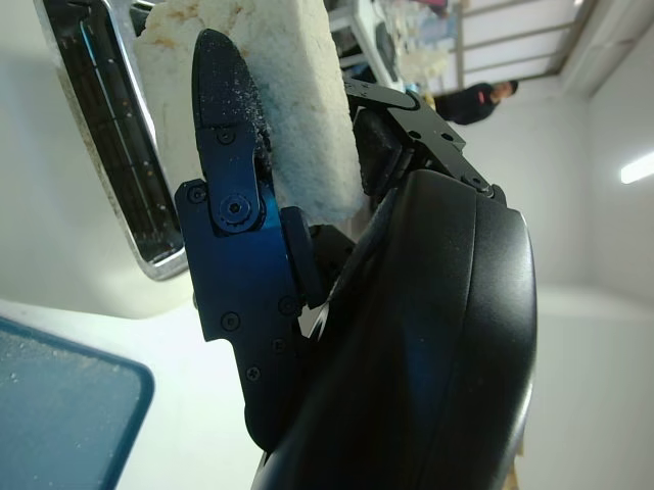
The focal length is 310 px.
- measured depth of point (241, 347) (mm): 67
